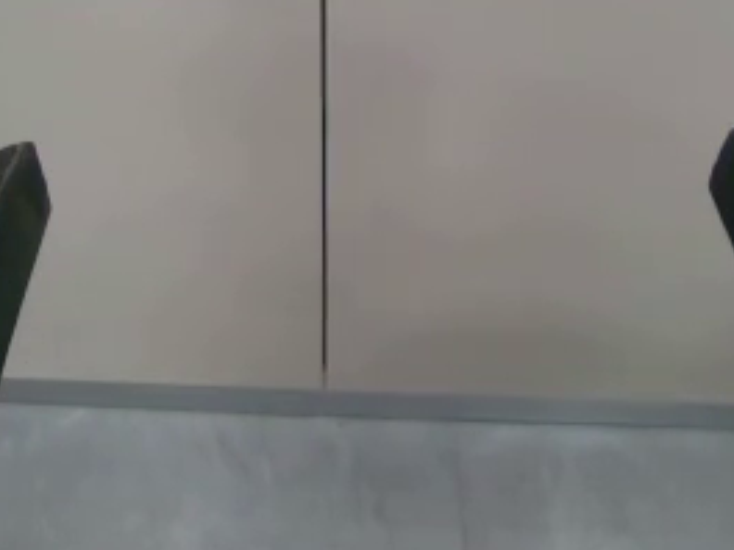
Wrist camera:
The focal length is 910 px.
the cupboard doors @ (x=599, y=59) observed depth: 19.8 inches
point (x=82, y=123) observed depth: 21.1 inches
point (x=115, y=354) observed depth: 27.4 inches
